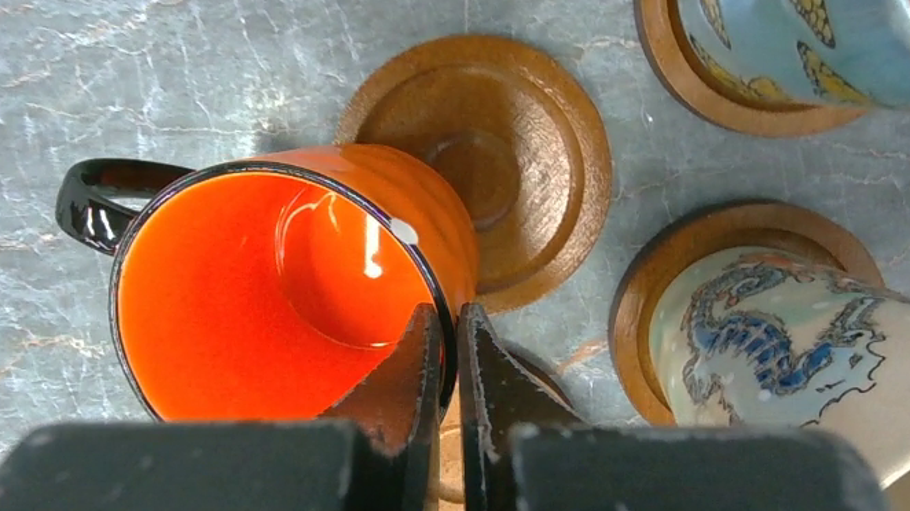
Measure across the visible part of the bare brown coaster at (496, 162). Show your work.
True size ≈ 10.4 cm
Edge pixels: (404, 52), (588, 256)
Size in pixels = √((588 − 404)² + (256 − 52)²) = 275 px
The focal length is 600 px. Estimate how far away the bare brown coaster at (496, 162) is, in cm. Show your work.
Depth = focal length × true size / size in pixels = 600 × 10.4 / 275 = 22.7 cm
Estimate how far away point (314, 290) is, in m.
0.20
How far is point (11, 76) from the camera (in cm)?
23.7
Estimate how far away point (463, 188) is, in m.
0.23
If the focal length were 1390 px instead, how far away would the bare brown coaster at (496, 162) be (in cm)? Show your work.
Depth = focal length × true size / size in pixels = 1390 × 10.4 / 275 = 52.6 cm
